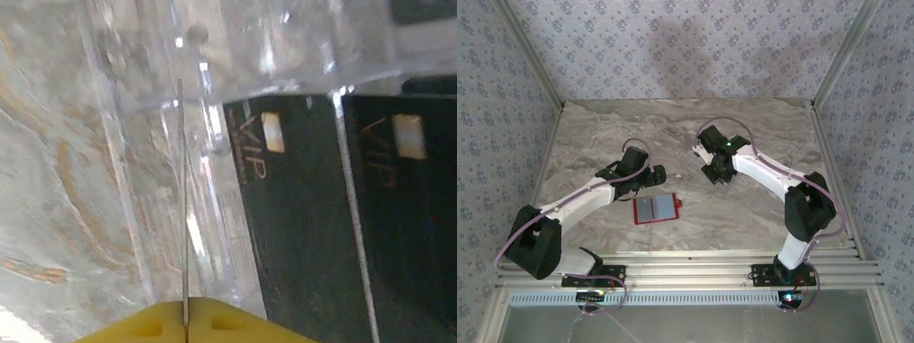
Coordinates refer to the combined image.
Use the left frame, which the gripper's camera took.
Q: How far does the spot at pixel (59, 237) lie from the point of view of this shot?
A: The depth is 18.8 centimeters.
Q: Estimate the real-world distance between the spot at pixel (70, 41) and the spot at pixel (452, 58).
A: Straight line: 12.1 centimeters.
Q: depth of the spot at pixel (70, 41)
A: It's about 17.3 centimeters away.
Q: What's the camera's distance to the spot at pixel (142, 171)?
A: Estimated at 18.9 centimeters.
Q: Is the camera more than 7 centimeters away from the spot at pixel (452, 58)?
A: Yes
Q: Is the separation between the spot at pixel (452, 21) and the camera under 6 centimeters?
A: No
